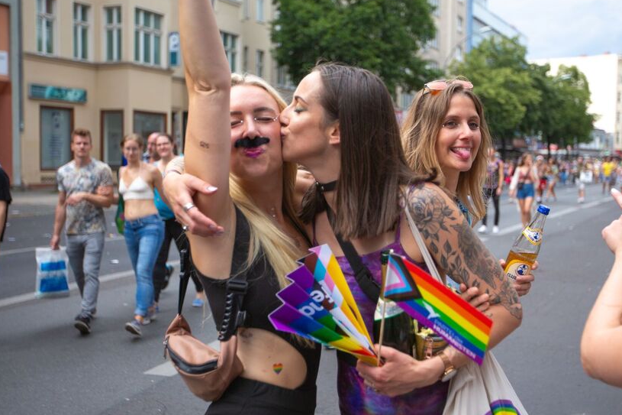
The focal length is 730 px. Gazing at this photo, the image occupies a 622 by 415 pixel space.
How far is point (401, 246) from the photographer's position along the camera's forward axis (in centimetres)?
198

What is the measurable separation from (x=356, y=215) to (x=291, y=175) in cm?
37

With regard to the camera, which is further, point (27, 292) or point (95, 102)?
point (95, 102)

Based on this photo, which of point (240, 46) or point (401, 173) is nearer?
point (401, 173)

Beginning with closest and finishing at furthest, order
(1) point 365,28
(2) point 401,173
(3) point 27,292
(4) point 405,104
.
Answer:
(2) point 401,173 → (3) point 27,292 → (1) point 365,28 → (4) point 405,104

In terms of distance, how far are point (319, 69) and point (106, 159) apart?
2868 centimetres

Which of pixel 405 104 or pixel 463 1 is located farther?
pixel 463 1

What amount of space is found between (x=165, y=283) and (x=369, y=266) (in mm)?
6285

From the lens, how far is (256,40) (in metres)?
37.0

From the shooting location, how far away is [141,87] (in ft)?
96.2

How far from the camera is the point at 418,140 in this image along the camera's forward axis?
10.5ft

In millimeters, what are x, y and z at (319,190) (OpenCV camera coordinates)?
(25, -50, 2161)

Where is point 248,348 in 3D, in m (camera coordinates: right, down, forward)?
(-0.16, 0.36, 1.87)

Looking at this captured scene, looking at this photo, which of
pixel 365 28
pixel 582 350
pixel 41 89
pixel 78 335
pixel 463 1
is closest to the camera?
pixel 582 350

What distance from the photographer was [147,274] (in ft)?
23.9

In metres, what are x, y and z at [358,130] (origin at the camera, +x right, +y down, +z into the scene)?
(0.13, -0.21, 2.01)

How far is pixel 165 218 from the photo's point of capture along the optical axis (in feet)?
25.0

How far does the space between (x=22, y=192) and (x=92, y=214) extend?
1928 cm

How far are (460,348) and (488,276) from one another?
36 centimetres

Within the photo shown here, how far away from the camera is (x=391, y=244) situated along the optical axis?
1973mm

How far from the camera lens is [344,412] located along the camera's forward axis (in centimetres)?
211

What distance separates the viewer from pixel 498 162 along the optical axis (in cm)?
1991

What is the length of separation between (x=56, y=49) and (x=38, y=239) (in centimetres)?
1504
